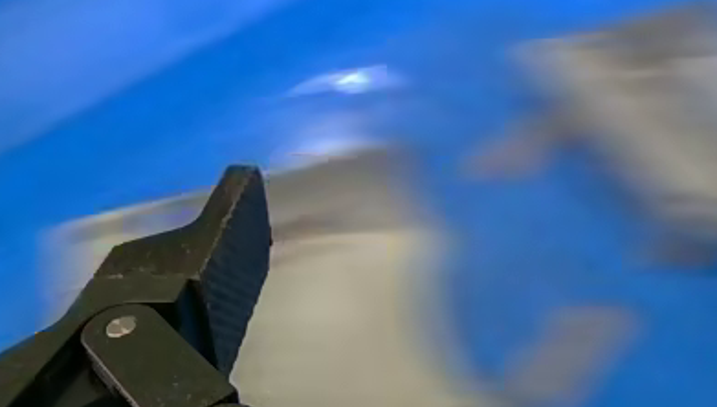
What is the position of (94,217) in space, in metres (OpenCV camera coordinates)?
(-0.115, 0.005, 0.371)

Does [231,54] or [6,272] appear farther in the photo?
[231,54]

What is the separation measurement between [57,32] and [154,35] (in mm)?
50

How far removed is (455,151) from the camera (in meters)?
0.37

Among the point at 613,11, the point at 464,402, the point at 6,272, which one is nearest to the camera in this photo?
the point at 464,402

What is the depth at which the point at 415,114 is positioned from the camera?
389 millimetres

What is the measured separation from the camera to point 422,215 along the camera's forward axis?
0.34 metres

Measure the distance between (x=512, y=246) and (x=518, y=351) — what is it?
4.9 cm

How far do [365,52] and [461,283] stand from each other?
0.551 ft

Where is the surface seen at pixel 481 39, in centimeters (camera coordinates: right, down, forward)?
(6.7, -8.9, 42.5)

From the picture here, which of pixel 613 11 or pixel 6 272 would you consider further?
pixel 613 11

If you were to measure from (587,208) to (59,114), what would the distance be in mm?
265

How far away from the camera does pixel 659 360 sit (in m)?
0.27

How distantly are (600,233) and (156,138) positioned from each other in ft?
0.72

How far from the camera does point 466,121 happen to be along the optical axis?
0.38 meters

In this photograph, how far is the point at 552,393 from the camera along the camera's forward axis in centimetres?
27.2

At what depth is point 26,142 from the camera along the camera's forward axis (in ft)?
1.35

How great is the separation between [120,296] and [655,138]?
0.29 metres

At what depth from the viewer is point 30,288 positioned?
34.8 cm

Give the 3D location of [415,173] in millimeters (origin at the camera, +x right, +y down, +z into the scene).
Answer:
(26, -14, 360)

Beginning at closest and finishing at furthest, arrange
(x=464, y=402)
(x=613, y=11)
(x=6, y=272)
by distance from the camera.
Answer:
(x=464, y=402)
(x=6, y=272)
(x=613, y=11)

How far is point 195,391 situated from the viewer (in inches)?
4.01

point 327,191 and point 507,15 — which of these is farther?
point 507,15
